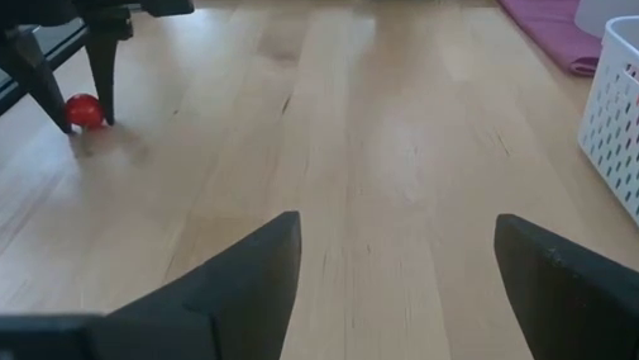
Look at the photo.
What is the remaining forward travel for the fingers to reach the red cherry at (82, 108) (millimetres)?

Approximately 204 millimetres.

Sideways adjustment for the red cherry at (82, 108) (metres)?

0.219 metres to the left.

